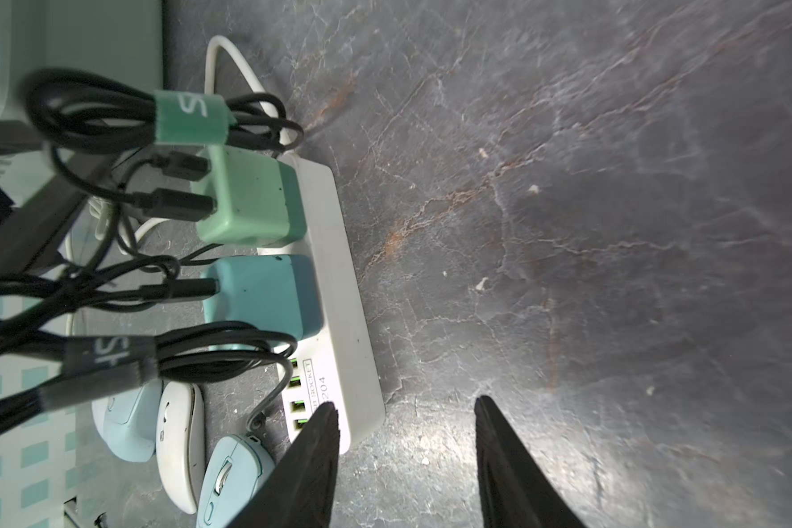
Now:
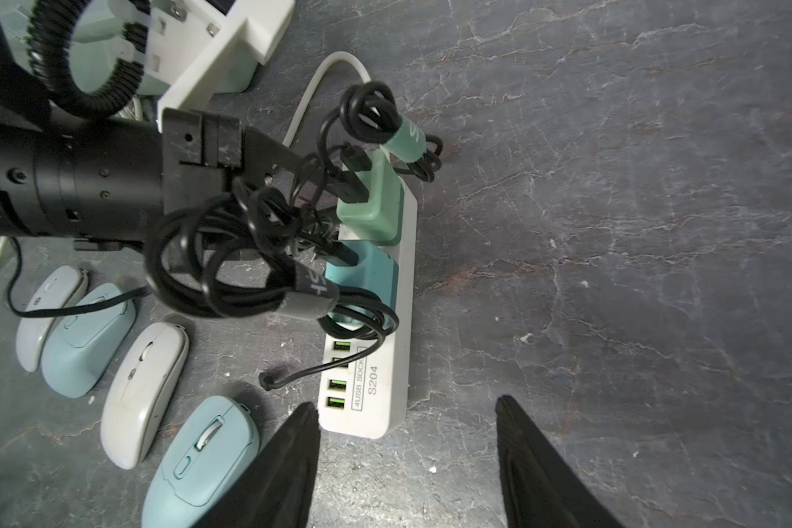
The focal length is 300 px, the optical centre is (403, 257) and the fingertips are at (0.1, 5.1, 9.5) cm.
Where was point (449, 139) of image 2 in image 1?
[341, 79]
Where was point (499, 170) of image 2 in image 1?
[401, 89]
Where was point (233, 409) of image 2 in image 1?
[238, 446]
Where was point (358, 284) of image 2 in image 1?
[225, 314]
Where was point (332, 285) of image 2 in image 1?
[142, 343]
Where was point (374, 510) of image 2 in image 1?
[384, 513]
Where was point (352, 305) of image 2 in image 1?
[201, 346]
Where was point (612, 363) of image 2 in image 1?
[593, 281]
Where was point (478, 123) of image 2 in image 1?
[364, 42]
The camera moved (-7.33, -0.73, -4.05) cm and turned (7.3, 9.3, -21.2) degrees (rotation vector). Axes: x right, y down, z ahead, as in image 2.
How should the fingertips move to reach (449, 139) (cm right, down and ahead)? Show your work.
In image 1: (341, 79)
Lens distortion: small
With the camera's turn undone = (341, 79) rotated by (-7.3, -9.3, 21.2) degrees = (356, 104)
Parallax in x = 356 - 449 = -93 px
Pixels from centre = 356 - 403 = -47 px
Depth = (focal length * move right - pixels from centre * move ahead) / parallax = (300 * (-7.33) - (-47) * (-4.05)) / (-93) = (-2199 - 190.35) / (-93) = -2389.35 / (-93) = 25.7 cm
Right of the camera ~ 4.0 cm
Down from the camera ~ -9.4 cm
From the fingertips = (right, down, depth) - fingertips = (4.0, -9.4, 25.7) - (0.1, 5.1, 9.5) = (3.9, -14.5, 16.2) cm
Between the fingers? no
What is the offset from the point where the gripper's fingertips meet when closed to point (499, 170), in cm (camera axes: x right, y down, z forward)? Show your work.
In image 1: (401, 89)
Lens distortion: small
With the camera's turn undone = (401, 89) rotated by (-7.3, -9.3, 21.2) degrees = (405, 137)
Parallax in x = 405 - 499 = -94 px
Pixels from centre = 405 - 403 = 2 px
Depth = (focal length * move right - pixels from centre * move ahead) / parallax = (300 * (-7.33) - 2 * (-4.05)) / (-94) = (-2199 - (-8.1)) / (-94) = -2190.9 / (-94) = 23.3 cm
Right of the camera ~ 7.5 cm
Down from the camera ~ -6.3 cm
From the fingertips = (right, down, depth) - fingertips = (7.5, -6.3, 23.3) - (0.1, 5.1, 9.5) = (7.4, -11.4, 13.8) cm
Between the fingers? no
